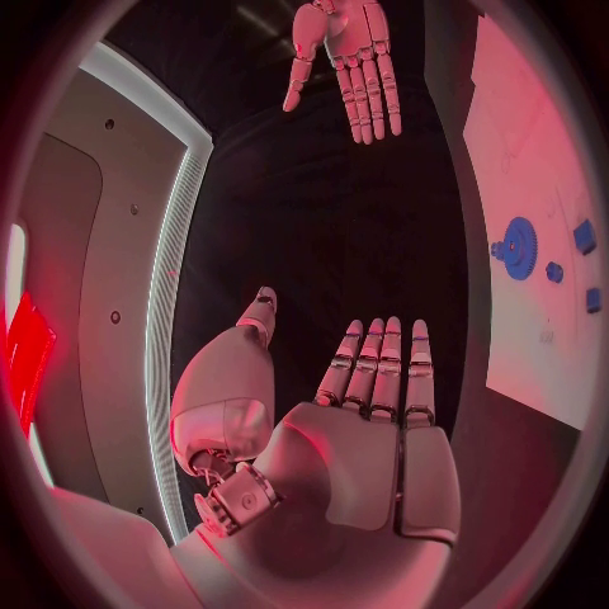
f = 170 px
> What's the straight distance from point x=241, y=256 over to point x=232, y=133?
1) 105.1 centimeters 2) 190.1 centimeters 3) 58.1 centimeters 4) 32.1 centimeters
1) 105.1 centimeters
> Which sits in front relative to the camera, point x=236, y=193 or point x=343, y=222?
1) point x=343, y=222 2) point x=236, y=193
1) point x=343, y=222
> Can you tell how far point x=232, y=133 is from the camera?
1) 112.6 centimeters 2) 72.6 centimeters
1) 112.6 centimeters
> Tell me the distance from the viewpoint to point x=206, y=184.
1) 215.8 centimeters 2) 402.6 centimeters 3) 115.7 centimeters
3) 115.7 centimeters
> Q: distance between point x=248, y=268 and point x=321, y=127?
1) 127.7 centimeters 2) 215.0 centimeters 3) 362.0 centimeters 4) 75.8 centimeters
4) 75.8 centimeters
